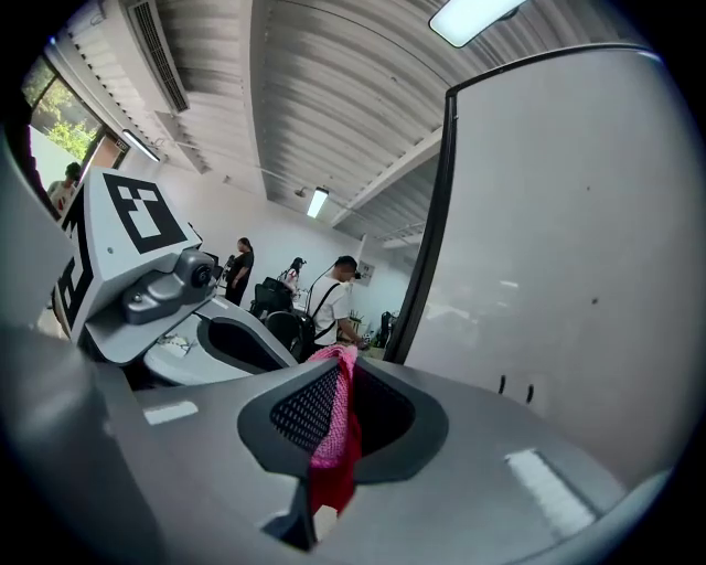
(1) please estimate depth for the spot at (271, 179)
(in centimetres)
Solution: 268.4
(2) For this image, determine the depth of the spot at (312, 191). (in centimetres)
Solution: 276.7
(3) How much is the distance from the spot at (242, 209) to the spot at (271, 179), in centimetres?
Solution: 108.4
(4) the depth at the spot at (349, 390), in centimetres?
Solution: 9.3
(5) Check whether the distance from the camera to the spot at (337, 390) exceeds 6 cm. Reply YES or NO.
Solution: YES
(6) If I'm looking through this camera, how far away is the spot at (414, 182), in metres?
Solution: 1.787
